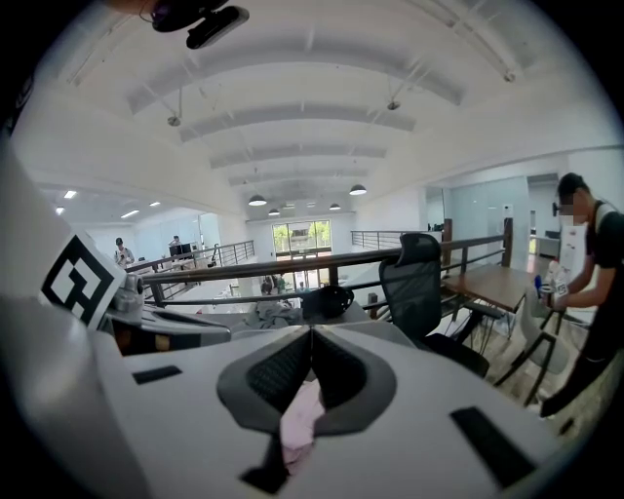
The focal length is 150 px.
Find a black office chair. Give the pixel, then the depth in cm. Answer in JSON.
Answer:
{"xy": [419, 284], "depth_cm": 73.7}

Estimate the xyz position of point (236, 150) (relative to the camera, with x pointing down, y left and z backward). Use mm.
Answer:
(-2630, 2041, -3156)

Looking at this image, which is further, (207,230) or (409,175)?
(207,230)

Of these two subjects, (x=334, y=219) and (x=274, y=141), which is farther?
(x=334, y=219)

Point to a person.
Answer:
[590,274]

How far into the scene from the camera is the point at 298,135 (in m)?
3.10

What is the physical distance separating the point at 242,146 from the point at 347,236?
220.12 inches

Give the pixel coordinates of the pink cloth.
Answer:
[300, 422]

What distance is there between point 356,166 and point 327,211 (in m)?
2.53

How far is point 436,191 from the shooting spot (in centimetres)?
355.0

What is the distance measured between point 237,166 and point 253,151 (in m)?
0.70

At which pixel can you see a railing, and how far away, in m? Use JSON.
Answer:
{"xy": [293, 268], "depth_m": 0.876}

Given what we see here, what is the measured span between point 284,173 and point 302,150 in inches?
44.86

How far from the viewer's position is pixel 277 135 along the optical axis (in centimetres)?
299.2

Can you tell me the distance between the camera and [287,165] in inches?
163.27

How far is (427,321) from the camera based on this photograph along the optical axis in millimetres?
732

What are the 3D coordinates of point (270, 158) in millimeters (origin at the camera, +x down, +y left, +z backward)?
(-2577, 1217, -3620)

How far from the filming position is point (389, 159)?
389.9 cm

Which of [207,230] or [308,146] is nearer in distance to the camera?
[308,146]

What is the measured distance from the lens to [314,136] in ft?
10.47

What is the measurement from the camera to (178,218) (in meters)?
4.14
